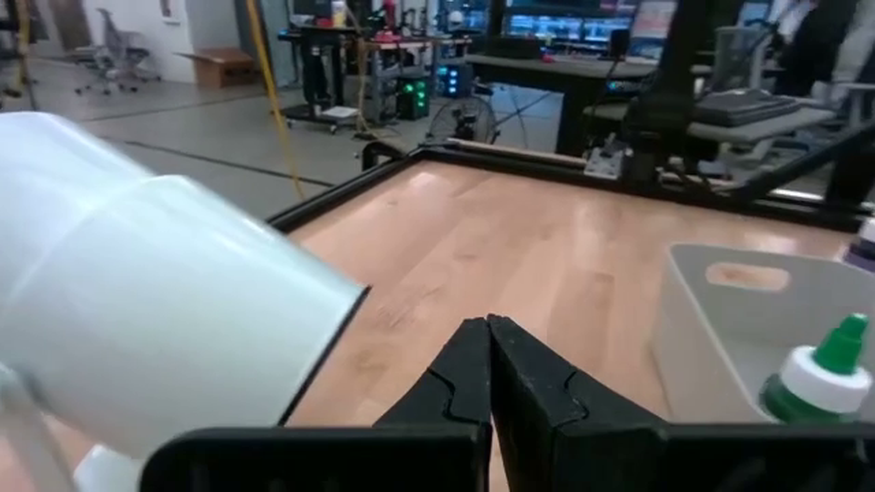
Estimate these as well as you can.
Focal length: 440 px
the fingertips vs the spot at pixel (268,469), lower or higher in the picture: higher
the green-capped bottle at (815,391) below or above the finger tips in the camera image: below
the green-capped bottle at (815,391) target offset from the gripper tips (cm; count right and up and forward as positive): [15.7, -7.0, 6.7]
